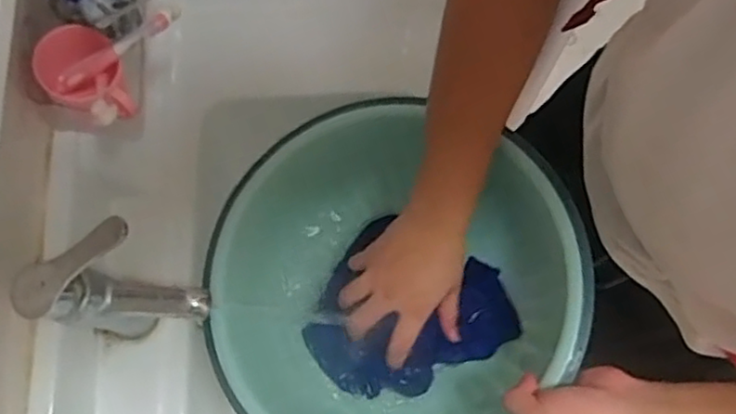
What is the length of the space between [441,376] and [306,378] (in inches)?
5.34

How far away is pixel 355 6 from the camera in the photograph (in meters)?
0.77

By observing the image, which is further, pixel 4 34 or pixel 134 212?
pixel 134 212

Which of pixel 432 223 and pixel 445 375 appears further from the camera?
pixel 445 375

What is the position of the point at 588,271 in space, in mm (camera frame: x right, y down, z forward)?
(178, 52, 520)

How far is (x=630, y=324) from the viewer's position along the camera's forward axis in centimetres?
65.9

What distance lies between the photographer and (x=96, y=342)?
65.8 centimetres

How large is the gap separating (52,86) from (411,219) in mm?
383

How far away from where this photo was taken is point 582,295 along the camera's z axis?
20.29 inches

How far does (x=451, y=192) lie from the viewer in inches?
22.05

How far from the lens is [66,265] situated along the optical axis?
492mm

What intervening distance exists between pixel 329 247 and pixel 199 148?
200 mm

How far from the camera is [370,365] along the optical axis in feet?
2.10

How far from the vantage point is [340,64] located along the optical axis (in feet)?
2.55

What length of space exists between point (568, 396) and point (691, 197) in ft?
0.57

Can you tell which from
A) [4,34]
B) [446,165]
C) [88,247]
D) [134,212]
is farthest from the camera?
[134,212]

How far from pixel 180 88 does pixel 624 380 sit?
1.861 ft

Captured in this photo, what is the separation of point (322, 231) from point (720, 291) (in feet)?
1.27

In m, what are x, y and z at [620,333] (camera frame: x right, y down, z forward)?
(0.259, 0.130, 0.660)

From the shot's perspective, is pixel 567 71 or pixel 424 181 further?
pixel 567 71

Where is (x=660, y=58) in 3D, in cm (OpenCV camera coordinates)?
(16.3, -8.2, 36.1)

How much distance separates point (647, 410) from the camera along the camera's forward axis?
0.45m

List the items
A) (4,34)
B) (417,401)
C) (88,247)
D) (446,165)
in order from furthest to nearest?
1. (417,401)
2. (446,165)
3. (88,247)
4. (4,34)
